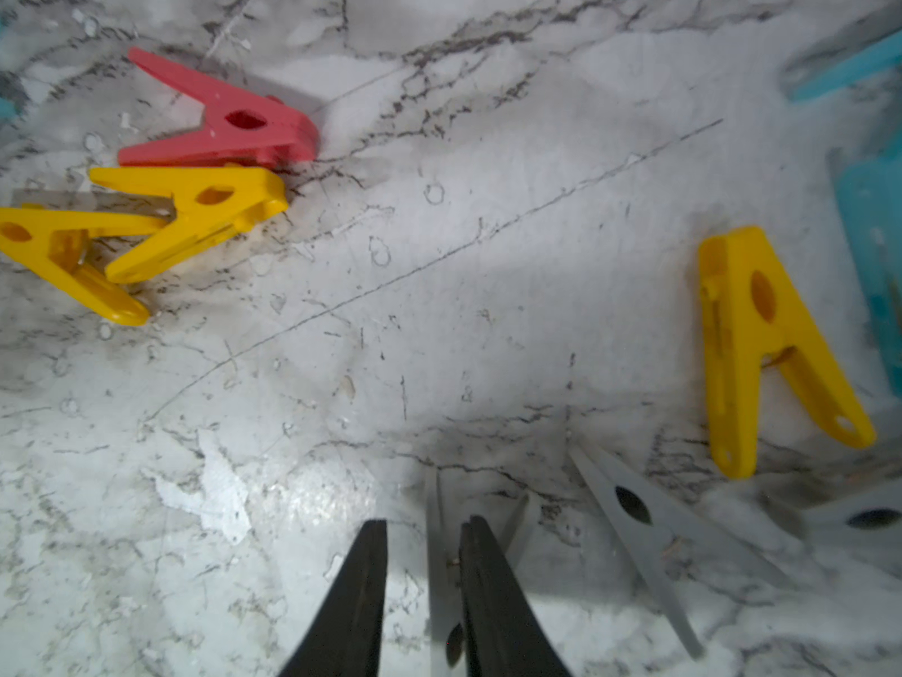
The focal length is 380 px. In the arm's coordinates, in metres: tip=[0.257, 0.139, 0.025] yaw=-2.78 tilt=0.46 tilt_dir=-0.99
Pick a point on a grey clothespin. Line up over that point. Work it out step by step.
Grey clothespin: pixel (439, 522)
Spot straight below the gripper: (431, 514)
Offset right in the image ≈ 0.002 m
Offset up in the image ≈ -0.003 m
Image right, in the arm's axes = (cos(yaw), sin(yaw)) = (cos(-2.78), sin(-2.78)) = (-0.935, -0.354)
Image up, in the arm's axes = (-sin(yaw), cos(yaw)) = (0.354, -0.935)
Move = offset right × image right + offset up × image up = 0.002 × (-0.935, -0.354) + (-0.003) × (0.354, -0.935) = (-0.003, 0.002) m
Goal = tip + move = (0.257, 0.139) + (-0.003, 0.002) = (0.254, 0.141) m
Length of the move = √((-0.003)² + 0.002²) = 0.004 m
Lined up before moving (within 0.02 m)? 0.004 < 0.02, so yes
